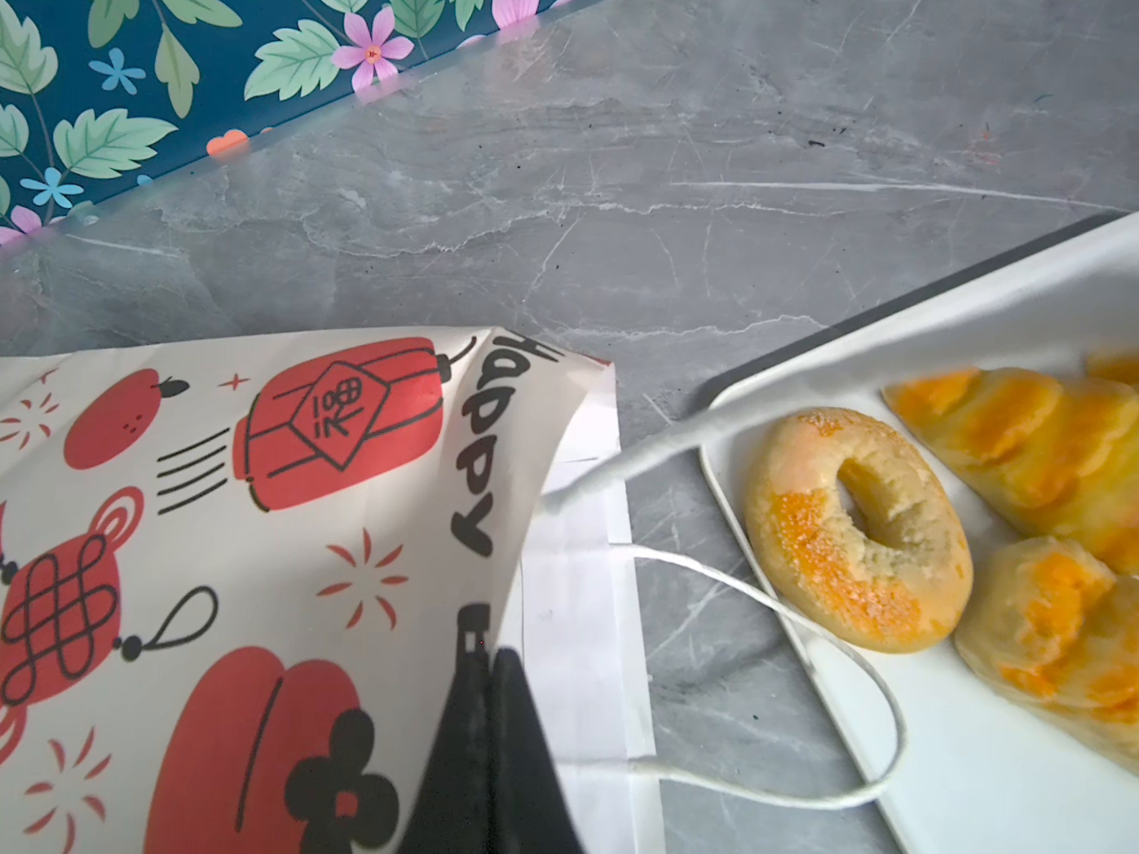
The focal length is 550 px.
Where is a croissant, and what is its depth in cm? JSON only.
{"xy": [1104, 464], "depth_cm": 21.6}
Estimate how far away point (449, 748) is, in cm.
7.2
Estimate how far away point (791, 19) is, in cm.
39.7
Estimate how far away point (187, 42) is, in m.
0.367
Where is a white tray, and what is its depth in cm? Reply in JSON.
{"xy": [1000, 784], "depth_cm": 21.5}
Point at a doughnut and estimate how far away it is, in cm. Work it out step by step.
Position in the image: (880, 583)
Edges: (808, 615), (915, 448)
Size in the image = √((915 − 808)² + (615 − 448)²) = 198 px
Real size ≈ 8.3 cm
Depth = focal length × real size ÷ size in the image = 550 × 8.3 ÷ 198 = 23.1 cm
